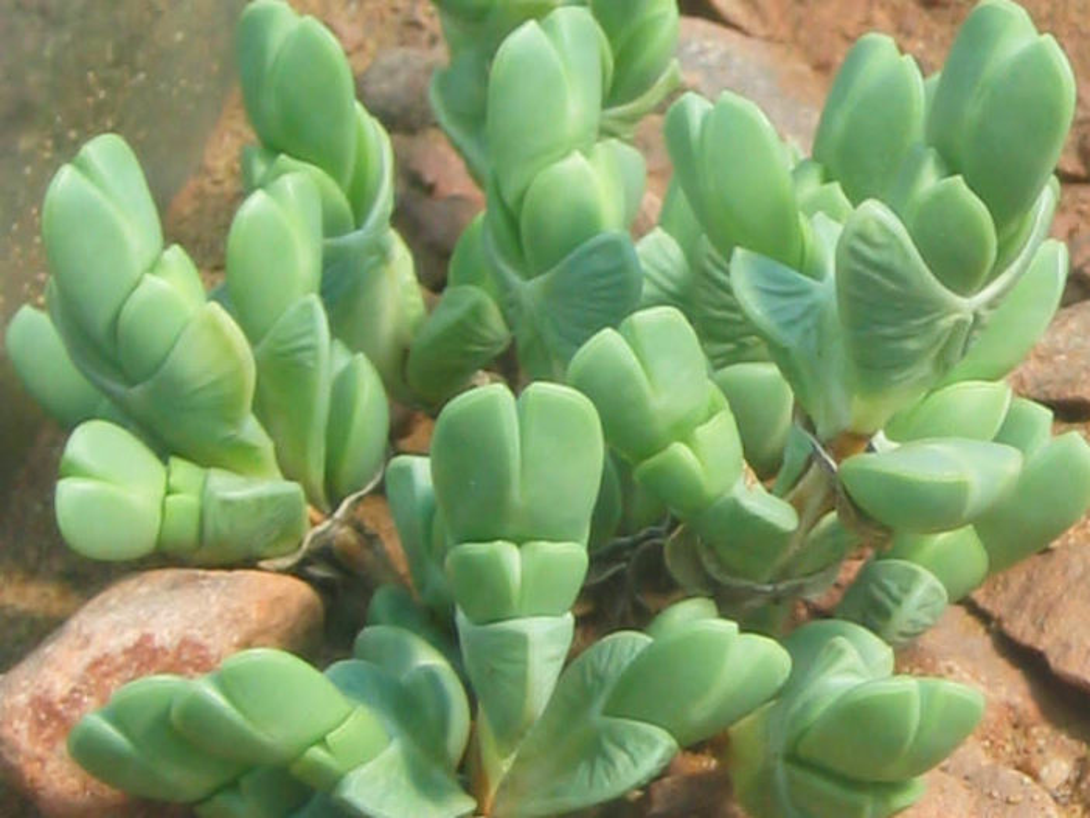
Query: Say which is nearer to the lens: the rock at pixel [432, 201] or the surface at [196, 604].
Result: the surface at [196, 604]
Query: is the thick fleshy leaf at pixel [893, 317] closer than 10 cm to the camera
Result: no
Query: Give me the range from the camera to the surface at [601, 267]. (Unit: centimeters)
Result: about 33.8 cm
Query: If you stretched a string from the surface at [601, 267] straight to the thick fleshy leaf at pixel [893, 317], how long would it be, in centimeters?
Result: about 4.6 cm
